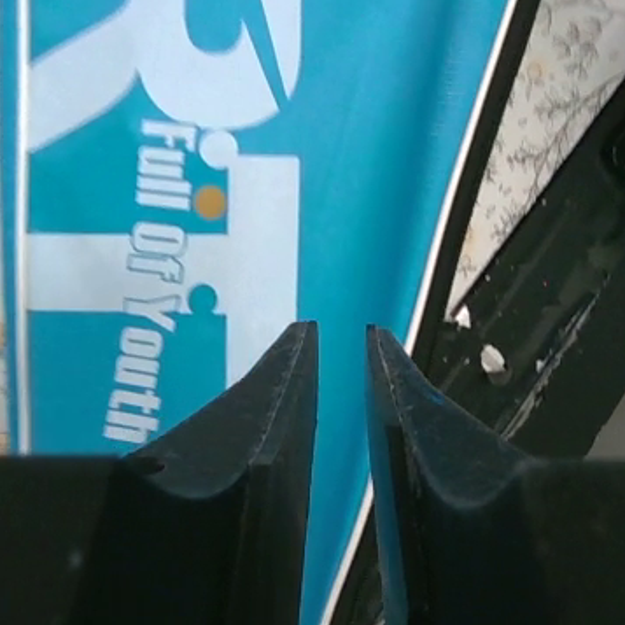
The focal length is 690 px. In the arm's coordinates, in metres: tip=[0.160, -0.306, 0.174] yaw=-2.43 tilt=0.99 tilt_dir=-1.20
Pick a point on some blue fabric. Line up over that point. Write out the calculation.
Blue fabric: pixel (245, 58)
Spot straight below the gripper: (182, 311)
Gap right in the picture ≈ 0.023 m
Gap up in the picture ≈ 0.107 m
Picture right, in the arm's axes = (cos(yaw), sin(yaw)) = (cos(-2.43), sin(-2.43)) = (-0.757, -0.653)
Picture up, in the arm's axes = (-sin(yaw), cos(yaw)) = (0.653, -0.757)
Move = gap right · picture right + gap up · picture up = 0.023 · (-0.757, -0.653) + 0.107 · (0.653, -0.757) = (0.052, -0.096) m
New position = tip + move = (0.160, -0.306) + (0.052, -0.096) = (0.212, -0.402) m
Distance to move = √(0.052² + (-0.096)²) = 0.109 m
Lined up before moving (within 0.02 m)? 0.109 ≥ 0.02, so no
